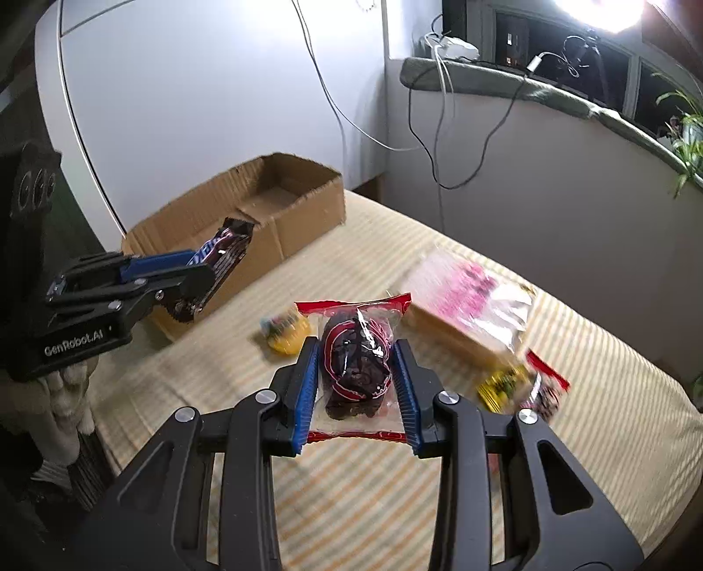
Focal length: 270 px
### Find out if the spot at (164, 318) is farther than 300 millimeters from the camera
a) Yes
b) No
b) No

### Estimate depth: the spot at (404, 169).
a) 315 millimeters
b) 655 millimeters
b) 655 millimeters

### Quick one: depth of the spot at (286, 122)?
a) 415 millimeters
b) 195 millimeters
a) 415 millimeters

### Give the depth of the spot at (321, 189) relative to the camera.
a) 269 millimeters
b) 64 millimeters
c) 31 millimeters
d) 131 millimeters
a) 269 millimeters

